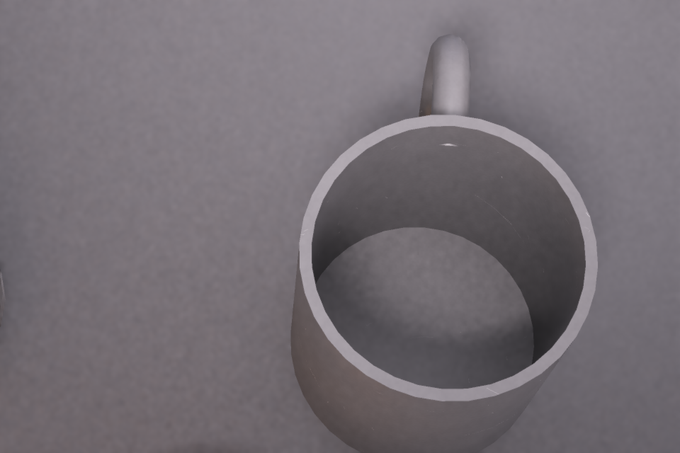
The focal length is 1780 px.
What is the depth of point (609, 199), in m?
0.54
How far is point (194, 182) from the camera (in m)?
0.53
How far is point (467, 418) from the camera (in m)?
0.45
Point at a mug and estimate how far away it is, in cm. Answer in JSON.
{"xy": [438, 277], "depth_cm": 52.5}
